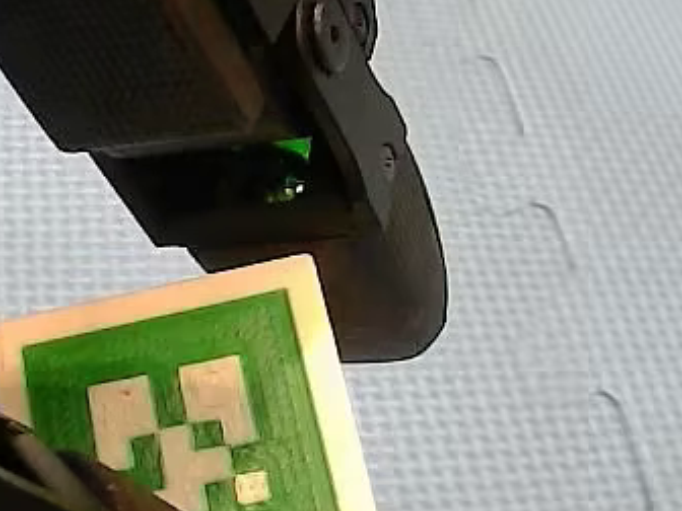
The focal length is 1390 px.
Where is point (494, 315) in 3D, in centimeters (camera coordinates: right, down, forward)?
(3.6, 1.4, 31.8)

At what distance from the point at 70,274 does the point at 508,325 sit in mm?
100

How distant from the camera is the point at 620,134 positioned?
0.376 metres

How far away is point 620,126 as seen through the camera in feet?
1.243

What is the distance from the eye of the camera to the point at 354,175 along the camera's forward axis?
13.8 centimetres

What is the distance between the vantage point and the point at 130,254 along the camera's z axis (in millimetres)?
311

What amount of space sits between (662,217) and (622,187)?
14 millimetres

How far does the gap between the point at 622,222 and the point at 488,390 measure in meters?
0.074

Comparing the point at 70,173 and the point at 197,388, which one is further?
the point at 70,173

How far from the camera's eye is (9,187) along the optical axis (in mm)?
319

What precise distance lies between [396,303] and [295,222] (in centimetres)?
1.6

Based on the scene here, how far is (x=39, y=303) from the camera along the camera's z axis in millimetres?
295

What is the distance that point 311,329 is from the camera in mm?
130

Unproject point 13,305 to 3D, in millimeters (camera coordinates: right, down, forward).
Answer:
(-71, 11, 293)

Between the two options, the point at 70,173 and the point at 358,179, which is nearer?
the point at 358,179

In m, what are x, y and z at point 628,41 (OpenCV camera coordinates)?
(0.090, -0.066, 0.411)

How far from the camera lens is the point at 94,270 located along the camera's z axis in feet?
1.001

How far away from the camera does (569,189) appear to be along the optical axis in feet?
1.165

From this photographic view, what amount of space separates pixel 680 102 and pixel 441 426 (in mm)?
154

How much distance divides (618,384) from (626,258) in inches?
1.70

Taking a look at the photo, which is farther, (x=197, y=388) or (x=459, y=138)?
(x=459, y=138)
